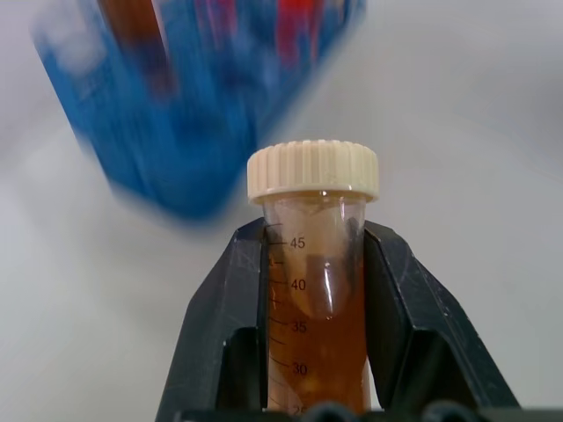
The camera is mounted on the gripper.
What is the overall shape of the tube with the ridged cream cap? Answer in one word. Cylindrical
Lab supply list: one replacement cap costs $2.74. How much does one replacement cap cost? $2.74
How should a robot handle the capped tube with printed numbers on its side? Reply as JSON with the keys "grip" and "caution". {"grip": "hold the body gently but firmly and keep it upright", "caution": "avoid squeezing hard or knocking the cap loose, as liquid could spill"}
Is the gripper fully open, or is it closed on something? Closed on a tube
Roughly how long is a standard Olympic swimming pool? 50 metres
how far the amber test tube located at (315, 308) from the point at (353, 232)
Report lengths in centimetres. 2.0 centimeters
